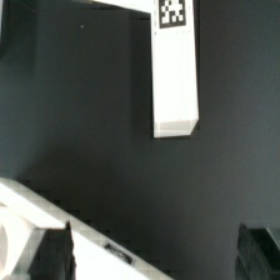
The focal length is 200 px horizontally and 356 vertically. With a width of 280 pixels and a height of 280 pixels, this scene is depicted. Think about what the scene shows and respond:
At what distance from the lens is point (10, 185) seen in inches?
5.59

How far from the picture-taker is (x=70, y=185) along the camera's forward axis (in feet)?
0.54

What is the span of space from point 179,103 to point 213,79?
1.94 inches

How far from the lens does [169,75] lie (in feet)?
0.46

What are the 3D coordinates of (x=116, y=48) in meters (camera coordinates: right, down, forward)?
(-0.022, -0.045, 0.176)

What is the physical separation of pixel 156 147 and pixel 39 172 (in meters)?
0.10

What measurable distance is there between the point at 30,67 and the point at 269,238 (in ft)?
0.62

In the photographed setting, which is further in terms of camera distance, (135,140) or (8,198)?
(135,140)

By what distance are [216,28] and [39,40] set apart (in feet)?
0.52

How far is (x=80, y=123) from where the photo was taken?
0.557ft

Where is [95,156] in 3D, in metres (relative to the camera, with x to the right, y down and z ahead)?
(-0.039, 0.009, 0.166)

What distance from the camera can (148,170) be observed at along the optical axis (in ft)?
0.53

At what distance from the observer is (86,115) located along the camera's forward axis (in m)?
0.17

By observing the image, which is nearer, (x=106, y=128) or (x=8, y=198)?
(x=8, y=198)

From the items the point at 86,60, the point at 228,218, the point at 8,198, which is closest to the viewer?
the point at 8,198

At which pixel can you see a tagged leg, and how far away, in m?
(176, 69), 0.140 m

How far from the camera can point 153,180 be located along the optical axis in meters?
0.16

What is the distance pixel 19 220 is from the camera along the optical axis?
5.38 inches
